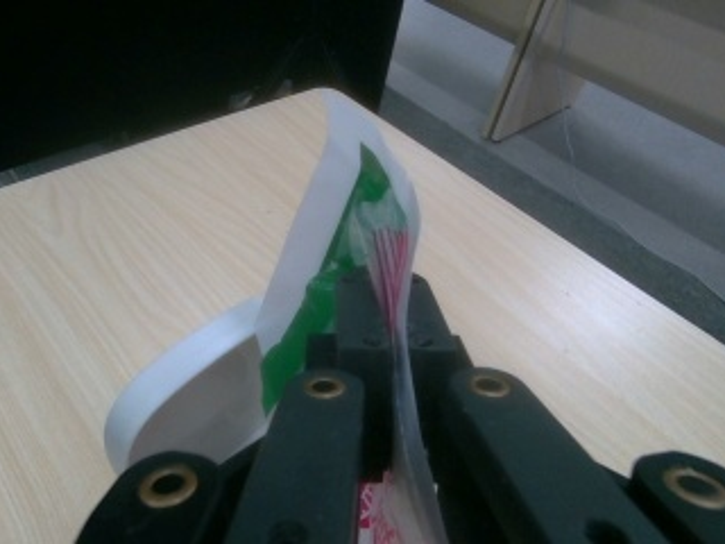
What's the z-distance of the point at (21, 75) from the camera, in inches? 24.4 in
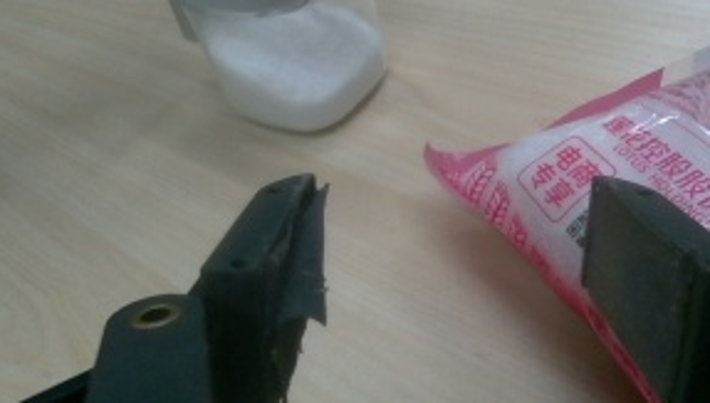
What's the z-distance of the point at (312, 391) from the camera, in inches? 7.0 in
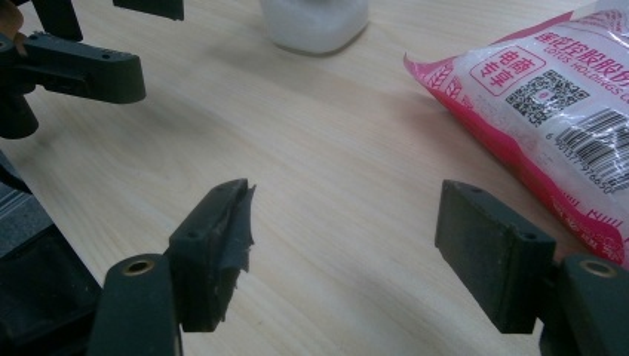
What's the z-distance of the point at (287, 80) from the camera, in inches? 9.4 in
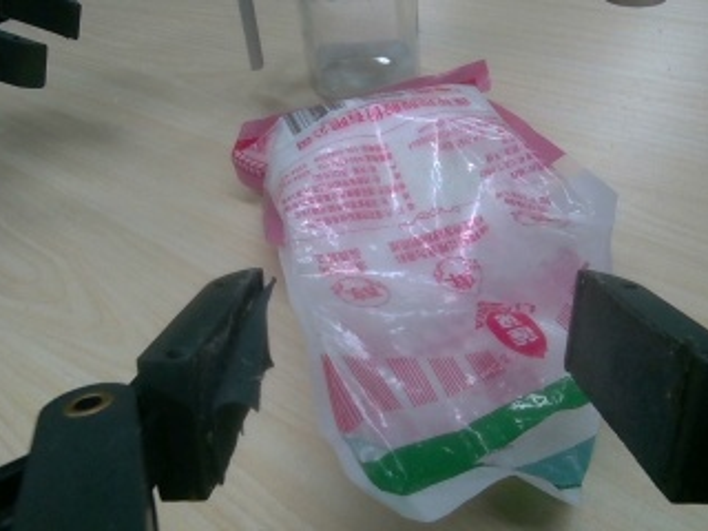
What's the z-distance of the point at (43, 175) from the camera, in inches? 11.9 in
